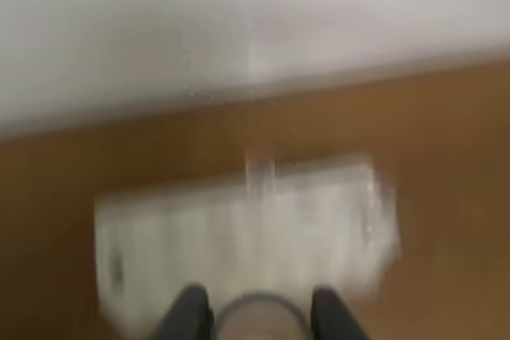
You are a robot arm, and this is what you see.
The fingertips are 317 millimetres off the tabletop.
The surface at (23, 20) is 94 millimetres above the tabletop.
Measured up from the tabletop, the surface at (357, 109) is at 0 millimetres.
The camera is 418 millimetres above the tabletop.
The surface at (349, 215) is 89 millimetres above the tabletop.
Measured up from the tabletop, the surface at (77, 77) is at 16 millimetres.
